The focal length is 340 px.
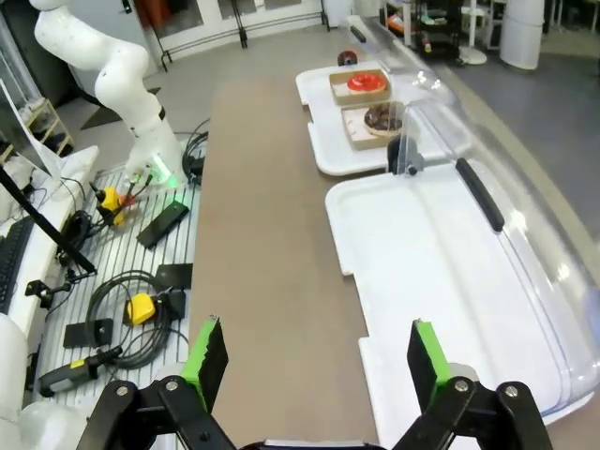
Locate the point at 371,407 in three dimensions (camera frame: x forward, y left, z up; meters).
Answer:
(0.368, -0.086, -0.211)

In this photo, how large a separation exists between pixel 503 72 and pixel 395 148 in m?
2.878

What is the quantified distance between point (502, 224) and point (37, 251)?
3.501 feet

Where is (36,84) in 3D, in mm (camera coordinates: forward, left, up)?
(3186, 3492, 1954)

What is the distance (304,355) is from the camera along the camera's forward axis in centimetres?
42.7

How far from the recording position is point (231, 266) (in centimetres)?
54.0

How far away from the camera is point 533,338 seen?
0.365 metres

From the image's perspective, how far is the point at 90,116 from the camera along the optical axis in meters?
3.293

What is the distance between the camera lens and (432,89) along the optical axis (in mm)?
489

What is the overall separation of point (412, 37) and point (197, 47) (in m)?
2.544

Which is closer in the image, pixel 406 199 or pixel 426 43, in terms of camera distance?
pixel 406 199

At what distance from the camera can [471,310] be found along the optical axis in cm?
41.3

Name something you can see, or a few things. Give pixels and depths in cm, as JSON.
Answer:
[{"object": "red donut", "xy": [366, 83], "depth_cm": 77.4}]

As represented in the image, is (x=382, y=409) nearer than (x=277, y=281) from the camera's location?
Yes

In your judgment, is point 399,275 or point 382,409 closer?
point 382,409

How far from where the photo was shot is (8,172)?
96.0 centimetres

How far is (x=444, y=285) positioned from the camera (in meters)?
0.446

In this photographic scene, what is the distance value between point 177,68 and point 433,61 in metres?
2.794
